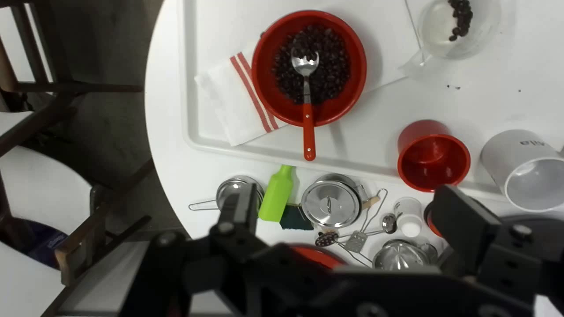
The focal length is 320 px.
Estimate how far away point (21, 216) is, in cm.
140.9
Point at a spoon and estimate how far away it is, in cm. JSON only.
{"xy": [307, 108], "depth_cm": 49.1}
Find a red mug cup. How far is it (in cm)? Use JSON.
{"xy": [433, 161], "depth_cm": 51.8}
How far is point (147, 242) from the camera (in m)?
1.931
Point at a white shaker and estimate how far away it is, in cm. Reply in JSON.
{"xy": [409, 215], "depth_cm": 53.1}
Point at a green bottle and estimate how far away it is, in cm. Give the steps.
Location: (277, 193)
Edges: (268, 221), (287, 165)
Size in pixels = sqrt((287 - 268)**2 + (221 - 165)**2) = 59 px
Real size ~ 11.2 cm
Depth = focal length * real size / size in pixels = 320 * 11.2 / 59 = 60.7 cm
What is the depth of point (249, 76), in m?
0.544
